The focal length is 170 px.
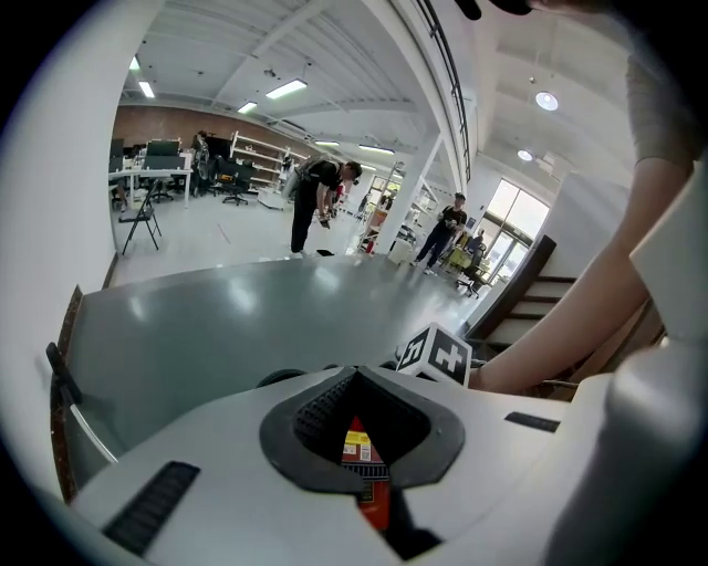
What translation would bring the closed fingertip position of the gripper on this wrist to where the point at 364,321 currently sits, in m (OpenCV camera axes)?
(0.070, 0.219, 1.136)

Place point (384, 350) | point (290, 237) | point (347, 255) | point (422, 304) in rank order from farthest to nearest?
point (290, 237), point (347, 255), point (422, 304), point (384, 350)

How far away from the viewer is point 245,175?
11.303 feet

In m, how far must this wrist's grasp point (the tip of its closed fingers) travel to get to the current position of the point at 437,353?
0.10

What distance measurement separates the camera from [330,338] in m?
0.98

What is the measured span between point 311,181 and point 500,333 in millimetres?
2594

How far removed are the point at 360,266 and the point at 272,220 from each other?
2610 mm

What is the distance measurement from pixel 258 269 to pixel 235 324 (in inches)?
24.07

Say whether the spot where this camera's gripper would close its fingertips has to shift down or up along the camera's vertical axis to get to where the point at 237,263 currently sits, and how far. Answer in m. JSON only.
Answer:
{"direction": "up", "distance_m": 0.299}

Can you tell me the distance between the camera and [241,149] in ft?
12.73

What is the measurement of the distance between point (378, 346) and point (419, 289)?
58.66 inches

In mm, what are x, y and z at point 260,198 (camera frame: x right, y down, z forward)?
(-2894, -2694, 4459)

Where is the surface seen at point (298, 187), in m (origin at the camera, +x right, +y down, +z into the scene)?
(-0.689, -1.208, 1.838)

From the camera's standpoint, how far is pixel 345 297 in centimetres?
141.4

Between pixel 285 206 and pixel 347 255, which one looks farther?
pixel 285 206

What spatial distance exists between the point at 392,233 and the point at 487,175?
6362 millimetres

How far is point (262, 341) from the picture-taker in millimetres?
784

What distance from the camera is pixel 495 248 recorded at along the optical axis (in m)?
5.61

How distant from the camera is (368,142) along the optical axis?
394.9 cm

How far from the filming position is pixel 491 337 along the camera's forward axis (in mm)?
1357

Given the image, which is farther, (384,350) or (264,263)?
(264,263)

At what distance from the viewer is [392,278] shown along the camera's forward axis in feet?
7.38

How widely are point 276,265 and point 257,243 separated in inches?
46.76

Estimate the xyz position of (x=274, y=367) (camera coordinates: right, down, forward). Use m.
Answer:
(-0.371, 0.388, 0.698)

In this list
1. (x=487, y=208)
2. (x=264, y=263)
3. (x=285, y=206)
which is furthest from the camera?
(x=487, y=208)

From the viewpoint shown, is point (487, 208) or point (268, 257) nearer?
point (268, 257)

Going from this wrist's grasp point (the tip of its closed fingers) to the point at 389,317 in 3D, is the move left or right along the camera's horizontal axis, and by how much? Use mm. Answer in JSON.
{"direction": "right", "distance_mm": 300}
